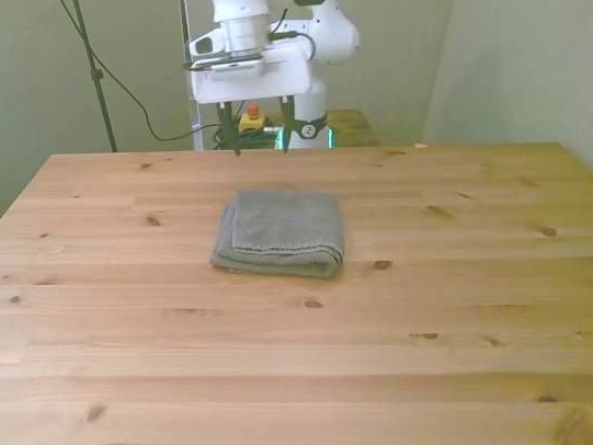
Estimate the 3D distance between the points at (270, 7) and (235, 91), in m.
0.15
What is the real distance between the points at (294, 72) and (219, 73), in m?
0.12
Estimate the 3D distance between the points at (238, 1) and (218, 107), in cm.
17.6
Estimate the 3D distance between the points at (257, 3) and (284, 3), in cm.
7.2
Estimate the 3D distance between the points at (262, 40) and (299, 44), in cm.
5.7
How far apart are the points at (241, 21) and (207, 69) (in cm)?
10.6
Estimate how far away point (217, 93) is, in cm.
71.9
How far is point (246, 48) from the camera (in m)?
0.65
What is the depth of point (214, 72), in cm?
71.0
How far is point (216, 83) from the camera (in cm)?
71.3
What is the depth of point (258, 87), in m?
0.69
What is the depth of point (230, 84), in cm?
70.6
